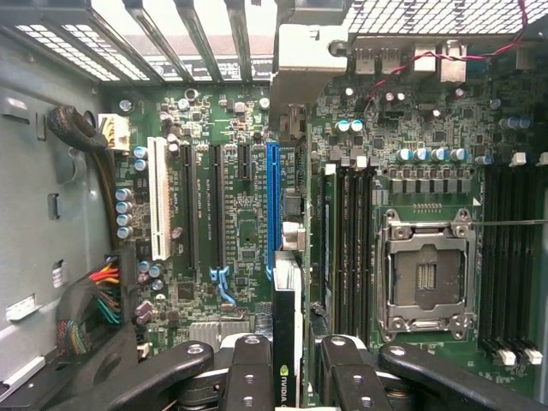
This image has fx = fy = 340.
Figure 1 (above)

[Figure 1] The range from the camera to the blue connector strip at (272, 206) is 0.24 m.
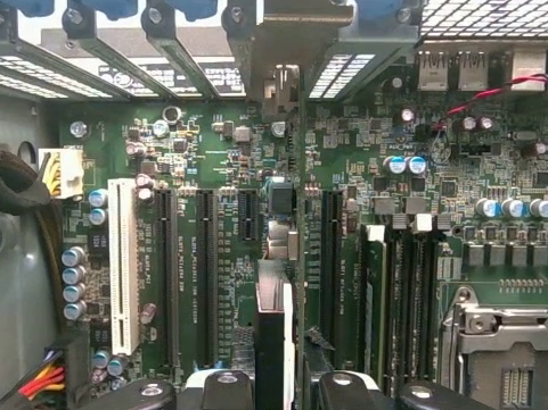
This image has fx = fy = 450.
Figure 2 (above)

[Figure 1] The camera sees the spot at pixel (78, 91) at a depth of 0.21 m.
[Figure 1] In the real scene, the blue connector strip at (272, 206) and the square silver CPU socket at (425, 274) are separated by 0.13 m, point to point.
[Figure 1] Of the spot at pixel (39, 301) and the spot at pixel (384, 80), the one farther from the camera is the spot at pixel (384, 80).
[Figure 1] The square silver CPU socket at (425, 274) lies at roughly 0.25 m from the camera.
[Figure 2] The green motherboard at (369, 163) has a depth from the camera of 0.22 m.
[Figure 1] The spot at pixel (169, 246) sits 0.24 m from the camera.
